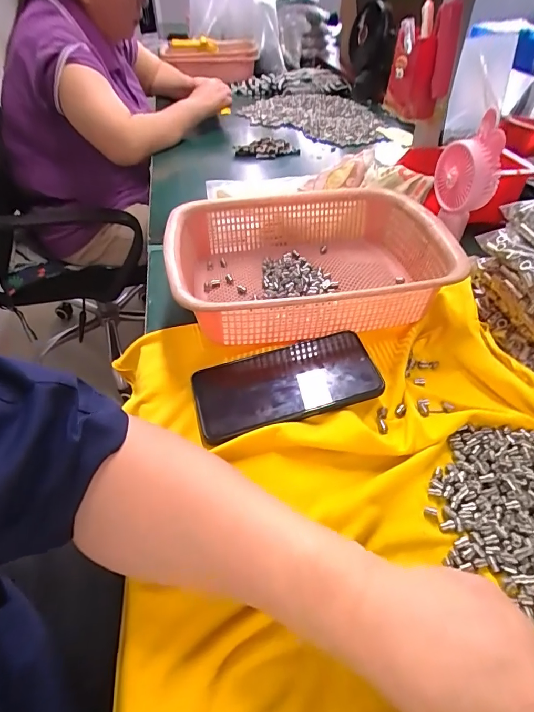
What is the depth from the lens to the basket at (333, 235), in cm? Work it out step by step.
Edge pixels: (166, 278), (467, 255)
True size across the line of sight ≈ 33.8 cm
Size in the image = √((467 - 166)² + (278 - 255)²) = 302 px
Focal length ≈ 410 px
Distance = focal length · true size / size in the image = 410 · 33.8 / 302 = 45.9 cm
